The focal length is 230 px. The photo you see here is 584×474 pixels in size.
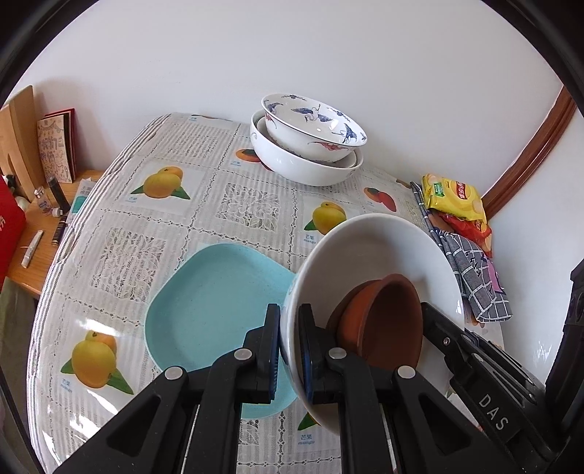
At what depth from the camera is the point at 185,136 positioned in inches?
13.21

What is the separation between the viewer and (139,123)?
37.0 cm

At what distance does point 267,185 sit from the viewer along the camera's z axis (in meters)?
0.327

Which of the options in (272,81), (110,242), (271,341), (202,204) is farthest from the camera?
(272,81)

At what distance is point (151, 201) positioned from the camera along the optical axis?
247mm

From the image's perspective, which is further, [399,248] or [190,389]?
[399,248]

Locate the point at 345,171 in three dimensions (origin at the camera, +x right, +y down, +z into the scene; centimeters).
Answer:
(8.1, -11.9, 30.0)

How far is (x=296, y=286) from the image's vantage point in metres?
0.089

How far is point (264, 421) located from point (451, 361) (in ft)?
0.547

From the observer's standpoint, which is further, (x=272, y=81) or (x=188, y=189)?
(x=272, y=81)

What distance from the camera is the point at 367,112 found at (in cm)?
38.9

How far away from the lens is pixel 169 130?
331mm

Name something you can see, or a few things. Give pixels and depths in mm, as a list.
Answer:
- blue plate (204, 310): 197 mm
- white bowl (372, 248): 132 mm
- tablecloth (153, 226): 232 mm

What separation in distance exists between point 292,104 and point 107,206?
1.158ft

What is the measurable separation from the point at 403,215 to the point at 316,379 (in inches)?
17.31

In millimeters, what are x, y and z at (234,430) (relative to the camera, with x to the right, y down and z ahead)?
(-15, 49, 47)

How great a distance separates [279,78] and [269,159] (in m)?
0.208

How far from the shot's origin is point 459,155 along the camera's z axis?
0.440 metres
